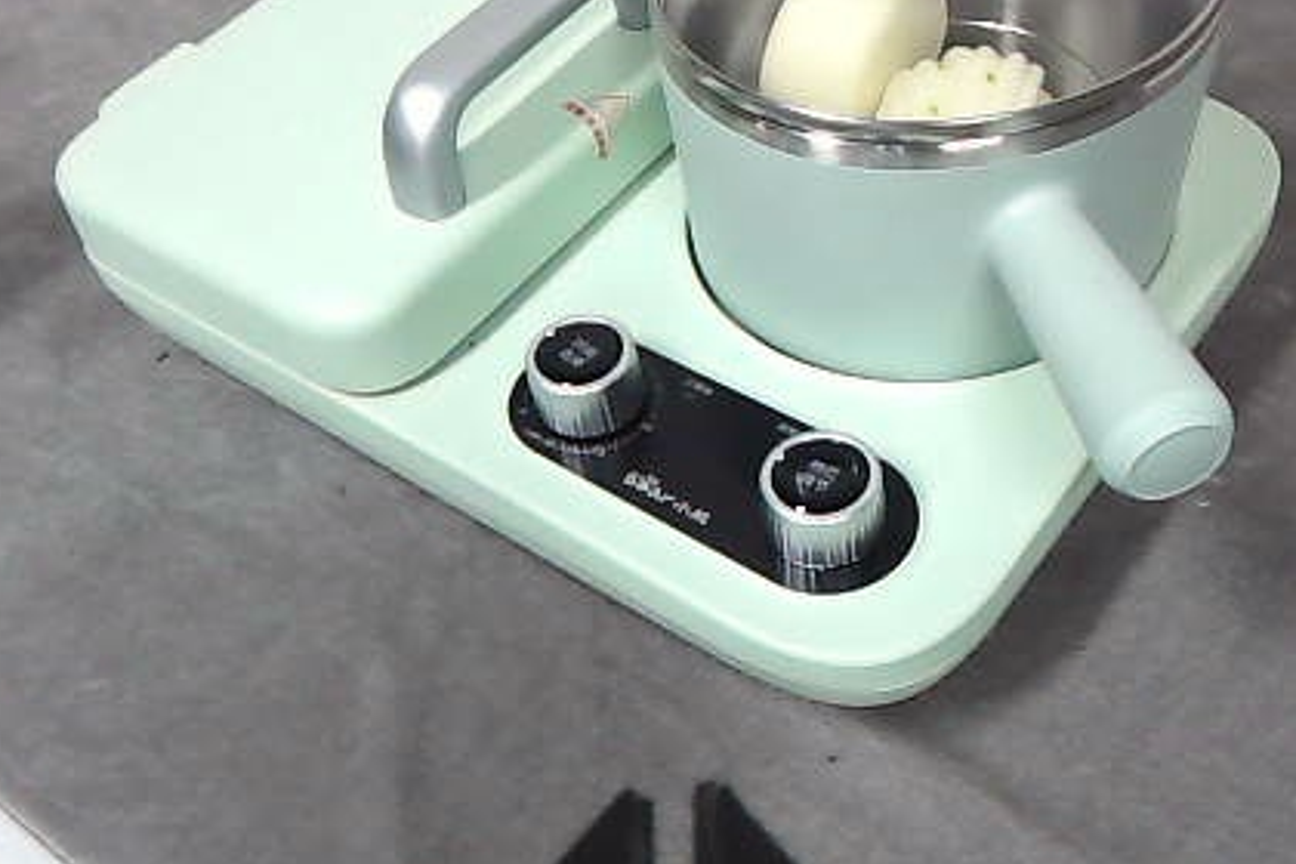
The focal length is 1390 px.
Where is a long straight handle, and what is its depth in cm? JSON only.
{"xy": [1152, 415], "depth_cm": 30.9}
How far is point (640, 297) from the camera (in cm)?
44.5
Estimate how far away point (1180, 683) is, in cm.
40.0
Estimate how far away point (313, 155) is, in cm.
45.7
